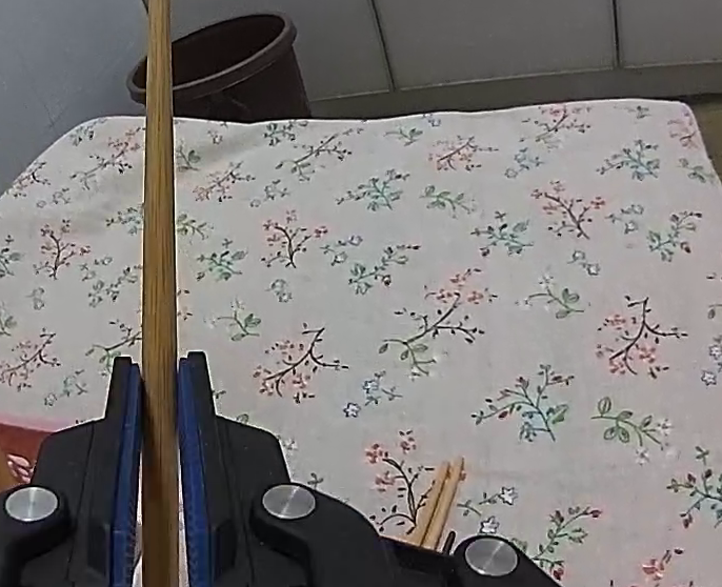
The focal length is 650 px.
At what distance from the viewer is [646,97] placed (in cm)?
102.1

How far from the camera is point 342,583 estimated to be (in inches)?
2.76

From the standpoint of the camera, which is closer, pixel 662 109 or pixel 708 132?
pixel 662 109

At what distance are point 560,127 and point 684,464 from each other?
11.72 inches

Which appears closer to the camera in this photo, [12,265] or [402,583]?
[402,583]

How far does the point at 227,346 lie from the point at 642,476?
0.854ft

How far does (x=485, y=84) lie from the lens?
1051 millimetres

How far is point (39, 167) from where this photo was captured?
0.557 metres

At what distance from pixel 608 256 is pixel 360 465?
20.1cm

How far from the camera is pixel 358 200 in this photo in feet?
1.584

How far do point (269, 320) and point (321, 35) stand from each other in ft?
2.477

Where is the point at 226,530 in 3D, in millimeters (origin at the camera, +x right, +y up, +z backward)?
(-15, -30, -77)

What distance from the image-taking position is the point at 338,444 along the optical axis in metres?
0.342

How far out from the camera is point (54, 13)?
30.93 inches

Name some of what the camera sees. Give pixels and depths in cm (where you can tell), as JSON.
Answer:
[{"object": "floral cloth", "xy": [489, 315], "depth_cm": 38.5}, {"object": "brown bin", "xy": [224, 60]}]

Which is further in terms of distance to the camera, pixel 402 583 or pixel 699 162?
pixel 699 162

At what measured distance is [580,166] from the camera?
45.9cm

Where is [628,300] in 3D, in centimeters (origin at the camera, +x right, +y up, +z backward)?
(16.3, -0.8, -36.7)
